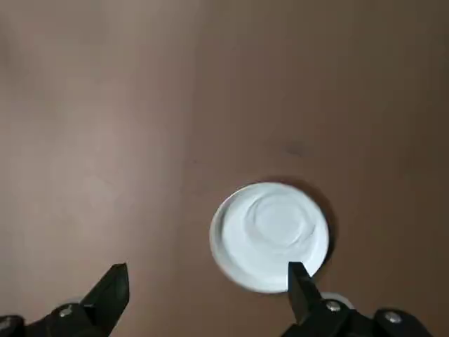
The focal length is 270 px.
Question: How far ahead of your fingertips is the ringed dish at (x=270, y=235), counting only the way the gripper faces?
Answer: Still 11.2 in.

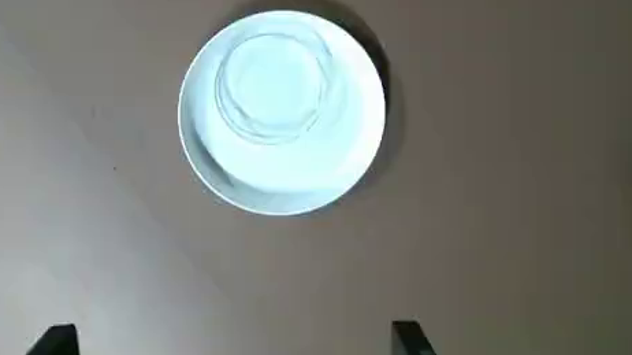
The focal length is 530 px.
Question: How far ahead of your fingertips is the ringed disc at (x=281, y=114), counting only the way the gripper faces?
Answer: Still 13.2 in.

